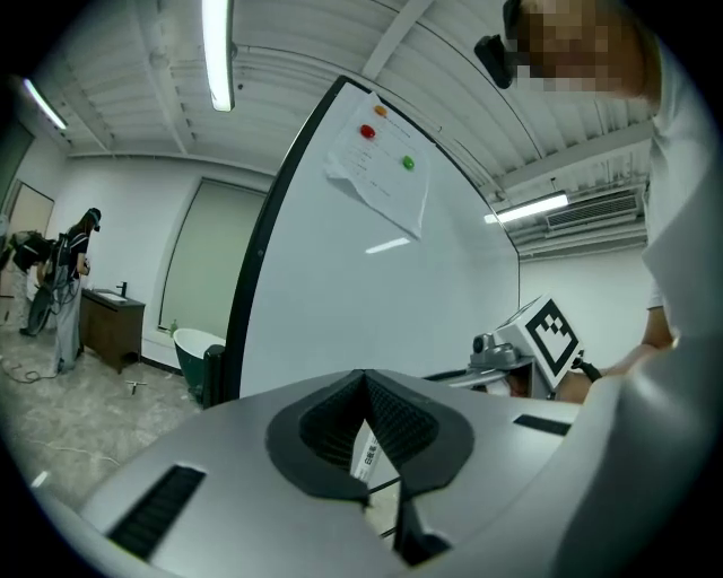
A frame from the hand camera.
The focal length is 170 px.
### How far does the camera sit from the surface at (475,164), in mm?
1226 millimetres

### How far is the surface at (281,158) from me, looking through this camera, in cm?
180.7 centimetres

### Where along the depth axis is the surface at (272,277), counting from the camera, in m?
0.183 metres

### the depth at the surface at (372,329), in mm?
251 millimetres

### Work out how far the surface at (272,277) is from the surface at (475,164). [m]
1.957 metres

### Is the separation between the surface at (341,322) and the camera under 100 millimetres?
no

